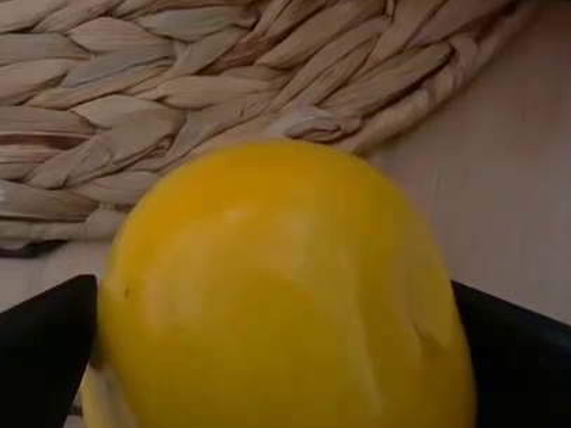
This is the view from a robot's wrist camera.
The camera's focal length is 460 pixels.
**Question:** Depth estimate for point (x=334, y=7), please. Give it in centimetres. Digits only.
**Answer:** 13.8

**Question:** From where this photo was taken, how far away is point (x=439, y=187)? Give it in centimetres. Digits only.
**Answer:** 13.8

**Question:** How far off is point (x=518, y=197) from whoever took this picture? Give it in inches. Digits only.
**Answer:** 5.4

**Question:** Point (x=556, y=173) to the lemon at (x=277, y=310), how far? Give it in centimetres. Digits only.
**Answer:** 10.1

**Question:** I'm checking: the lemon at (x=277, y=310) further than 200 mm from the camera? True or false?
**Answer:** false

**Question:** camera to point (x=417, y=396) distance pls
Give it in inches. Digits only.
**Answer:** 3.1

